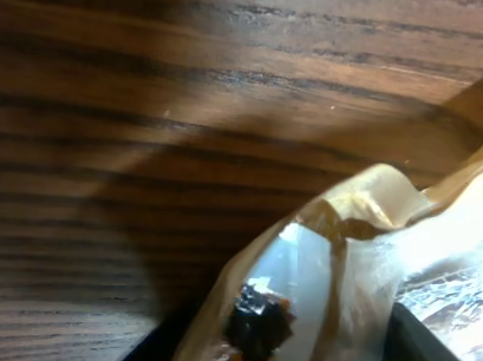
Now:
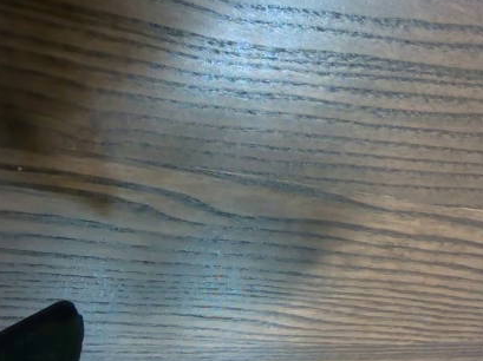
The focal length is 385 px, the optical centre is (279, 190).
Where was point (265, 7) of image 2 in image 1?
out of view
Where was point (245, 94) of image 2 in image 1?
out of view
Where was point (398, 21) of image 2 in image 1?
out of view
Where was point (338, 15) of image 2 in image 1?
out of view
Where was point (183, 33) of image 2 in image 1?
out of view
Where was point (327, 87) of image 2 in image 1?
out of view
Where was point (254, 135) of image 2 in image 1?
out of view
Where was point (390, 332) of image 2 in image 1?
out of view
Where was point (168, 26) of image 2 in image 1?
out of view
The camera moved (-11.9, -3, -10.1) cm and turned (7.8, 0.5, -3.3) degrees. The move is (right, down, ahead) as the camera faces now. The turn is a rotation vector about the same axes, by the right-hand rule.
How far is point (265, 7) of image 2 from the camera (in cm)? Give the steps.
In image 1: out of view, so can't triangulate
Depth ≈ 11.0 cm
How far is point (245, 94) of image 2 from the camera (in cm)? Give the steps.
In image 1: out of view, so can't triangulate
Depth ≈ 11.8 cm
